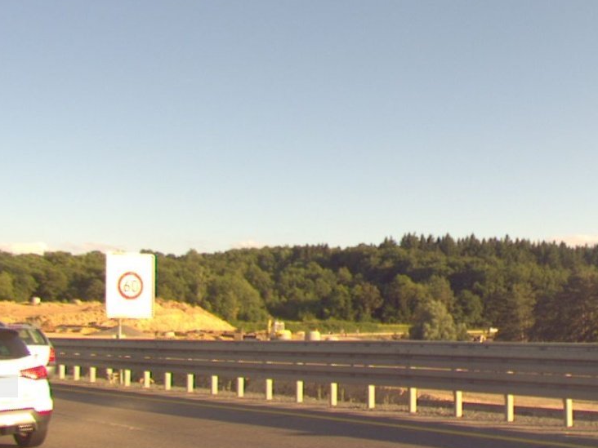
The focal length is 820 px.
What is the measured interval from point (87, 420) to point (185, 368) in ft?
32.0

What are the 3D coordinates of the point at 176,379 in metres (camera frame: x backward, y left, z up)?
(-18.29, 2.58, -3.29)

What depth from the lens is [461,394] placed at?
38.3 feet

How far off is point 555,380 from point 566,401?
33cm

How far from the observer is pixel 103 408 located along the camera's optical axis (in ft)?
28.1

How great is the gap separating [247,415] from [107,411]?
549 centimetres

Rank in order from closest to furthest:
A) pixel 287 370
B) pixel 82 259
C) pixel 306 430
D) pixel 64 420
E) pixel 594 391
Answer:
pixel 64 420
pixel 594 391
pixel 306 430
pixel 287 370
pixel 82 259

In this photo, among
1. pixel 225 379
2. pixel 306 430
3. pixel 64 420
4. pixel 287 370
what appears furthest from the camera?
pixel 225 379

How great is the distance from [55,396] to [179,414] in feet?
20.7

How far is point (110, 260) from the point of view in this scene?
22369 mm

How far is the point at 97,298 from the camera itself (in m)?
21.6

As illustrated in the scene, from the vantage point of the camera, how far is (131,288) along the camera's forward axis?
2212cm

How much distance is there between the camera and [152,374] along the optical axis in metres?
21.7

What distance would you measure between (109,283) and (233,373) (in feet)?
21.0

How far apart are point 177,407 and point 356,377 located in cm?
419

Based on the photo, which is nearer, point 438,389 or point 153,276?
point 438,389

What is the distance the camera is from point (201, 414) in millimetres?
14348

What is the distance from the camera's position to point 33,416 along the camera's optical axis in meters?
8.08

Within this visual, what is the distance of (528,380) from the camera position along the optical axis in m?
10.7

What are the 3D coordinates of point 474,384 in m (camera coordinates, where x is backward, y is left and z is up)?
(-11.53, -2.53, -2.27)

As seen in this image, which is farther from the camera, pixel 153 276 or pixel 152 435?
pixel 153 276

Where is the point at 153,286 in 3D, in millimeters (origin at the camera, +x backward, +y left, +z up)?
(-22516, 3707, -1624)
